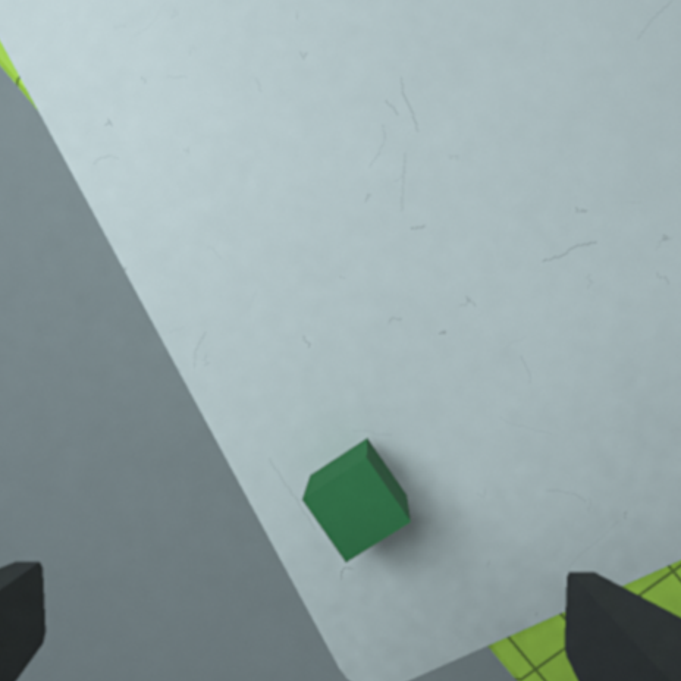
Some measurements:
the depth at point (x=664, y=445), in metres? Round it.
About 0.21 metres from the camera.
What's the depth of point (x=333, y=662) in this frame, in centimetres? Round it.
It's roughly 90 centimetres from the lens.
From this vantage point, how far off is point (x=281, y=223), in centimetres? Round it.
21 centimetres or so.
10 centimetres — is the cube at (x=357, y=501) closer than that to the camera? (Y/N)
N
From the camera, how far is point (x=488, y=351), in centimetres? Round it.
The depth is 21 centimetres.
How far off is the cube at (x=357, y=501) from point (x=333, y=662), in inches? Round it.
roughly 33 inches
